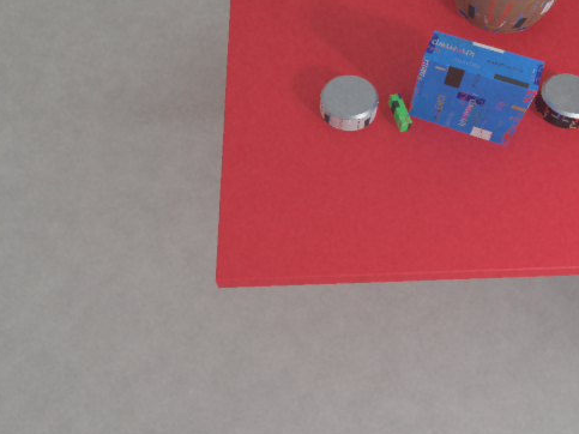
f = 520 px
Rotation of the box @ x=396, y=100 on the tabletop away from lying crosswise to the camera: 77°
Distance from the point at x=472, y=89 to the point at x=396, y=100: 12.1 centimeters
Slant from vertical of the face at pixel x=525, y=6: 3°
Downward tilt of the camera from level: 62°
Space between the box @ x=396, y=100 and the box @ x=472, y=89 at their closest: 0.6 centimeters
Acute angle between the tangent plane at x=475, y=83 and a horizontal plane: 90°
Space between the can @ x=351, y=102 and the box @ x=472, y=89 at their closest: 4.8 centimeters
